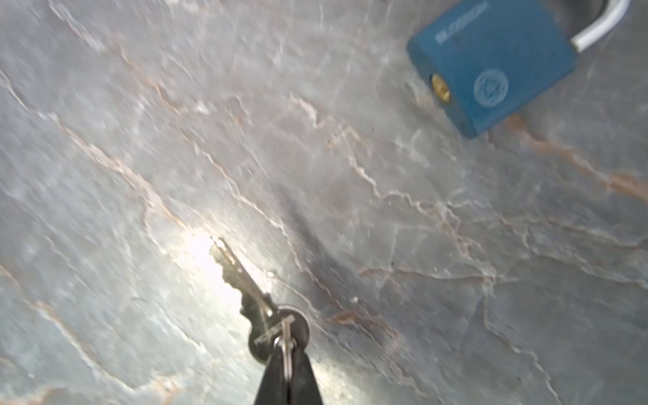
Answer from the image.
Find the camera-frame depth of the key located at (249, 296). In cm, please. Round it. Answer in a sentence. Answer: The z-distance from the camera to the key located at (249, 296) is 12 cm.
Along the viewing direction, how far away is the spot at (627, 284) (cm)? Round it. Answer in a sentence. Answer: From the lens, the spot at (627, 284) is about 12 cm away.
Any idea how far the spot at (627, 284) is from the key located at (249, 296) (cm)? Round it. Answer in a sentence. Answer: The estimated distance from the key located at (249, 296) to the spot at (627, 284) is 13 cm.
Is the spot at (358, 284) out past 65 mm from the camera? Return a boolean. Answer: true
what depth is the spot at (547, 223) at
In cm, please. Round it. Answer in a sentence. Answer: Looking through the camera, the spot at (547, 223) is about 12 cm away.
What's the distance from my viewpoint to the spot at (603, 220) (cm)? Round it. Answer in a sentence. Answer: In camera coordinates, the spot at (603, 220) has a depth of 12 cm.
